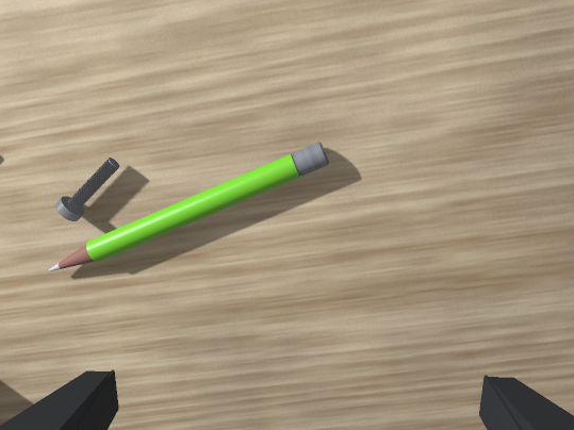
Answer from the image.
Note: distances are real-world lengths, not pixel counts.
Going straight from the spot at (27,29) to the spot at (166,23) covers 5.7 cm.
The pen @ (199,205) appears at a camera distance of 20.6 cm.
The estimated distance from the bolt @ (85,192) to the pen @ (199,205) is 4.9 cm.
